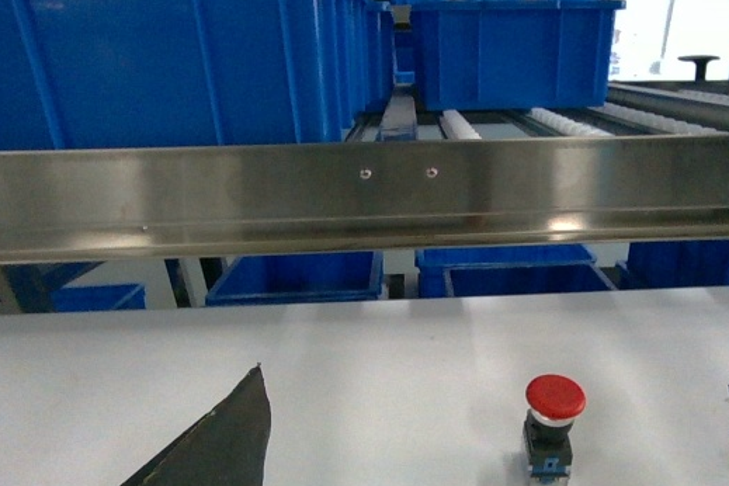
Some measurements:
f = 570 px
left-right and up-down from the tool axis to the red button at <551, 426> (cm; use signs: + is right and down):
[6, 19]
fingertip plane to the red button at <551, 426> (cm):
18
